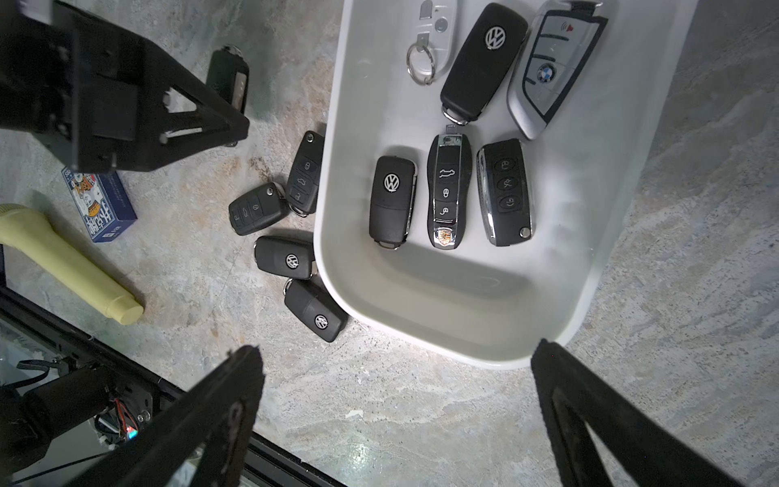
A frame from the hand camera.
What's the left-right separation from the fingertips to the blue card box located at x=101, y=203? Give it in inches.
13.2 to the left

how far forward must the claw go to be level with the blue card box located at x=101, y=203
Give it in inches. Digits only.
9.1

